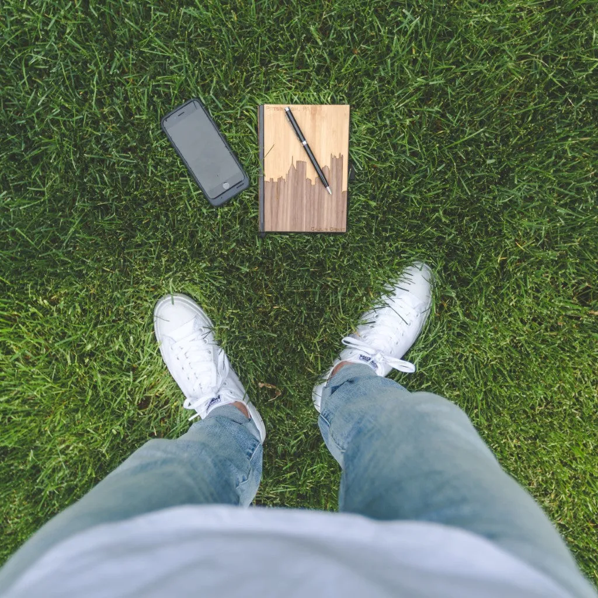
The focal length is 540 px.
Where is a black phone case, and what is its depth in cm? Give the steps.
Position in the image: (227, 192)
Endpoints: (177, 105), (233, 197)
Apparent size = √((233 - 177)² + (197 - 105)²) = 108 px
True size ≈ 16.5 cm
Distance = focal length · true size / apparent size = 540 · 16.5 / 108 = 82.5 cm
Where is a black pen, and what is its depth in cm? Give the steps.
Position in the image: (306, 148)
Endpoints: (285, 107), (331, 194)
Apparent size = √((331 - 285)² + (194 - 107)²) = 98 px
True size ≈ 14.6 cm
Distance = focal length · true size / apparent size = 540 · 14.6 / 98 = 80.4 cm
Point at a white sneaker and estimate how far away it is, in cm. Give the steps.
Position in the image: (198, 358)
Endpoints: (160, 299), (263, 442)
Apparent size = √((263 - 160)² + (442 - 299)²) = 176 px
True size ≈ 27.8 cm
Distance = focal length · true size / apparent size = 540 · 27.8 / 176 = 85.3 cm
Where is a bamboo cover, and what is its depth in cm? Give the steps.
Position in the image: (297, 171)
Endpoints: (302, 230), (303, 104)
Apparent size = √((303 - 302)² + (230 - 104)²) = 126 px
True size ≈ 19.2 cm
Distance = focal length · true size / apparent size = 540 · 19.2 / 126 = 82.3 cm
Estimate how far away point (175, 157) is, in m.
0.837
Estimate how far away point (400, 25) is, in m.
0.819
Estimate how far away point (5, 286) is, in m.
0.859
